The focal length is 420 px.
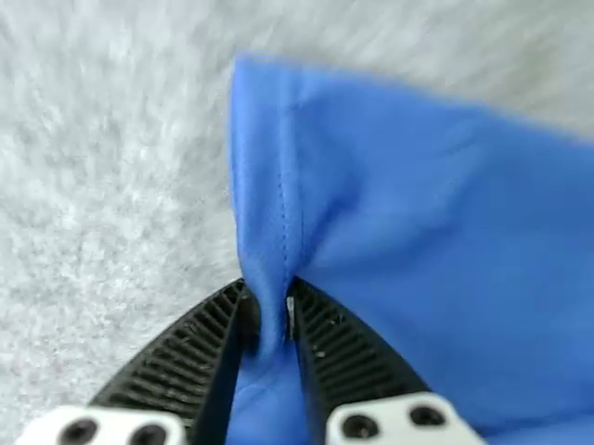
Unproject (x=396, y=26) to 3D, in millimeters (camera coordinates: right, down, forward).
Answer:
(40, -69, 152)

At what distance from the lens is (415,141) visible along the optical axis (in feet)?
0.449

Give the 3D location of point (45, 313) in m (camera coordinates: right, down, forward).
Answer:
(-0.096, 0.039, 0.171)

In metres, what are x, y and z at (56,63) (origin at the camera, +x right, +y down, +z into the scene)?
(-0.084, -0.057, 0.156)

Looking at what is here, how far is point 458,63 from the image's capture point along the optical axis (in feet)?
0.504

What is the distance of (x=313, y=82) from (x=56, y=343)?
0.474 ft

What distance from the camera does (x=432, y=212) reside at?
0.139m

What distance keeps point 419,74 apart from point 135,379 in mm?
135

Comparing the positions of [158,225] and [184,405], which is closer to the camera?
[184,405]

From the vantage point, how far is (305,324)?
10.8 centimetres

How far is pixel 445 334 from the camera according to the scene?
145mm

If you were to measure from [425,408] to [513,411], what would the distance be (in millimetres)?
94

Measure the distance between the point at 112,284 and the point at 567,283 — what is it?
0.166 metres

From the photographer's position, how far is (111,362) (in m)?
0.173

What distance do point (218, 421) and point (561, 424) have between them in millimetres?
127

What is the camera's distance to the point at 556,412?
0.147 meters

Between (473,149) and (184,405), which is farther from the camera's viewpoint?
(473,149)

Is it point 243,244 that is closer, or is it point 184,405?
point 184,405

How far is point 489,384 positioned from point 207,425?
4.26 inches

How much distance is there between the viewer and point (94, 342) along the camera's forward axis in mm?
172

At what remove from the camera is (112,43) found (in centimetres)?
15.5
